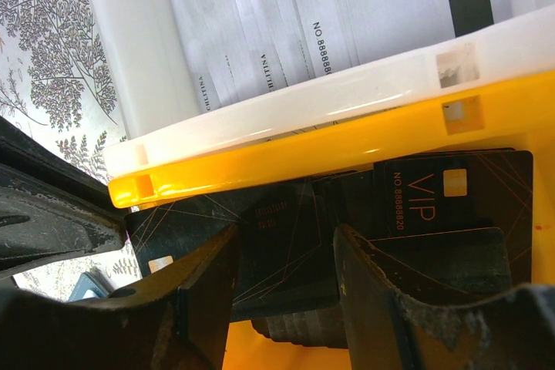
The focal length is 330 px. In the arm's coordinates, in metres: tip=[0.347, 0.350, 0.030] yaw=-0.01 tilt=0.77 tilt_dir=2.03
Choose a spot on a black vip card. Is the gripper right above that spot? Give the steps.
Black vip card: pixel (465, 190)
Where the gripper would land: (286, 229)
Error right in the image ≈ 0.070 m
Error up in the image ≈ 0.021 m
Image right, in the arm's axes = (cos(yaw), sin(yaw)) = (cos(-0.01), sin(-0.01)) = (1.000, -0.010)
Image up, in the arm's axes = (-sin(yaw), cos(yaw)) = (0.010, 1.000)
Move = error right * image right + error up * image up = 0.070 * (1.000, -0.010) + 0.021 * (0.010, 1.000) = (0.070, 0.020) m
Goal = tip + move = (0.347, 0.350) + (0.070, 0.020) = (0.417, 0.370) m
Distance to move = sqrt(0.070^2 + 0.020^2) = 0.073 m
Lined up (within 0.02 m)? 0.073 >= 0.02, so no
